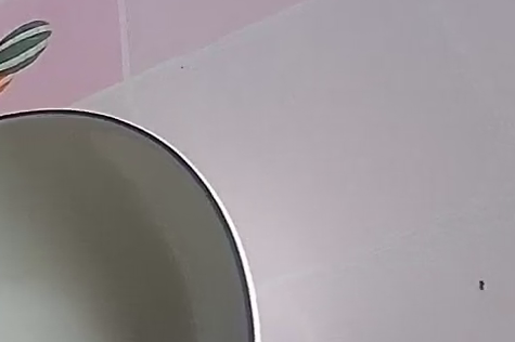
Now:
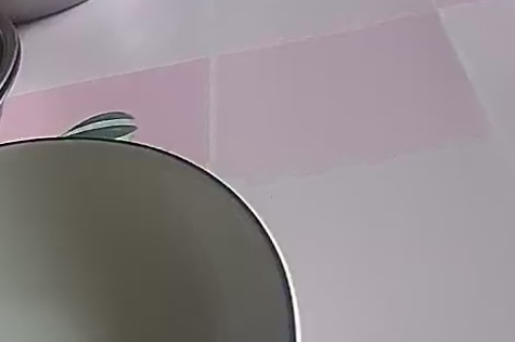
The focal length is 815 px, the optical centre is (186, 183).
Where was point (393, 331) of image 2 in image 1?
[311, 175]
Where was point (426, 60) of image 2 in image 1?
out of view
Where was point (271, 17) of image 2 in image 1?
out of view
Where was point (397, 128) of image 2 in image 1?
out of view
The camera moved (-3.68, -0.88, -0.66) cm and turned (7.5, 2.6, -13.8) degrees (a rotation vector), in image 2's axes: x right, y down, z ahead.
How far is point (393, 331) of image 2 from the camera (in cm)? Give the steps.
Same point in image 1: (311, 175)
Lens distortion: too large to triangulate
Depth by eye ≈ 21.2 cm
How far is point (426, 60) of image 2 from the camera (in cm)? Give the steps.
Same point in image 1: out of view, so can't triangulate
Depth by eye ≈ 31.0 cm
